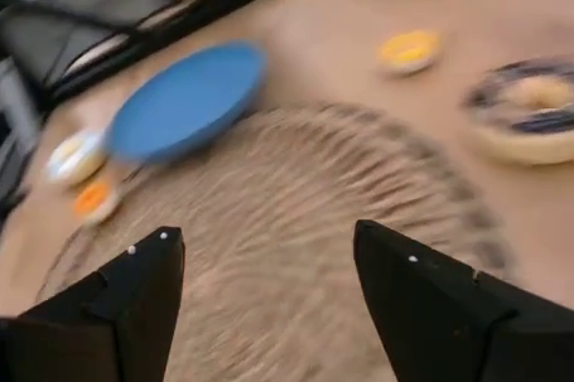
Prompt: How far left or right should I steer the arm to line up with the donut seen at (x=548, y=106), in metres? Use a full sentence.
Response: In the left-right direction, the donut seen at (x=548, y=106) is displaced from the claw by 0.177 m right.

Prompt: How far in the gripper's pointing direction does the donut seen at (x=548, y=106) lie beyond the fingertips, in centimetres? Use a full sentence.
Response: The approach-axis offset between the TCP and the donut seen at (x=548, y=106) is 14.3 cm.

